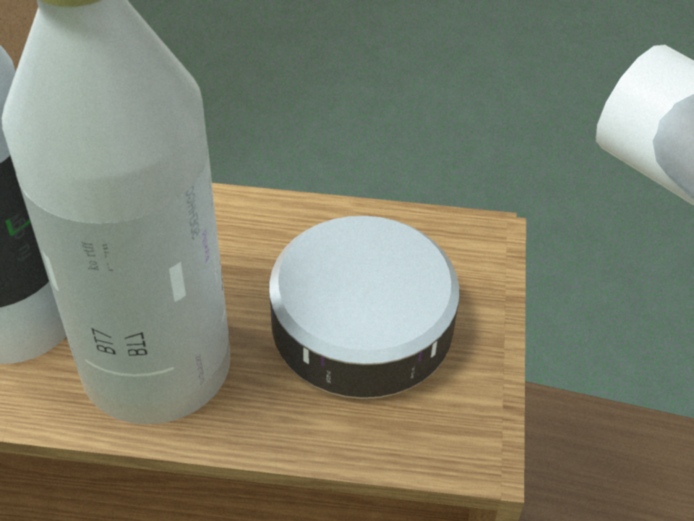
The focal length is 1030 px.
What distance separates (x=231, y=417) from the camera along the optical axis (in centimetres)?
45.2

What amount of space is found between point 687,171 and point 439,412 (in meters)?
0.154

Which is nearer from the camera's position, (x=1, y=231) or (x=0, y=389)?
(x=1, y=231)

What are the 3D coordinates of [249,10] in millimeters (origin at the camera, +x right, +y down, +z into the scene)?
(-241, -614, 2539)

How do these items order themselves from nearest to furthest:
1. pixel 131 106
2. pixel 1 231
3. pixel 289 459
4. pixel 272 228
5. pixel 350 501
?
1. pixel 131 106
2. pixel 1 231
3. pixel 289 459
4. pixel 272 228
5. pixel 350 501

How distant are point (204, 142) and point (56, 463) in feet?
1.000

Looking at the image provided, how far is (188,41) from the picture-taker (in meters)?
2.454

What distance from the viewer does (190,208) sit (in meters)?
0.369

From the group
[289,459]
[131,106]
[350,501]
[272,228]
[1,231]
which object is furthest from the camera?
[350,501]

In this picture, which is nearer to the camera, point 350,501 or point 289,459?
point 289,459

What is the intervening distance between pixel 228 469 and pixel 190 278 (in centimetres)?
9.4

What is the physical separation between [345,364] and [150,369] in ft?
0.267

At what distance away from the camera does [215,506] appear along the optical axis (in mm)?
583

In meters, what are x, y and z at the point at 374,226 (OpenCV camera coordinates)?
(0.013, -0.016, 0.480)

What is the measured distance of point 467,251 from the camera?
51.8cm

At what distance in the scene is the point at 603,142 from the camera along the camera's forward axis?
53.0cm

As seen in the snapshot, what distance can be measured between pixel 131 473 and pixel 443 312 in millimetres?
243

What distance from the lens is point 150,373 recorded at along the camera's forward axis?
42.0cm

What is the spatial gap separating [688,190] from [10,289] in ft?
0.987

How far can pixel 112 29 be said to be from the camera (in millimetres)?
320

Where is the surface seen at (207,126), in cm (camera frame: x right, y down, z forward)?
(-30.5, -29.2, 226.0)

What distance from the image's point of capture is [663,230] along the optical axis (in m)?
2.087
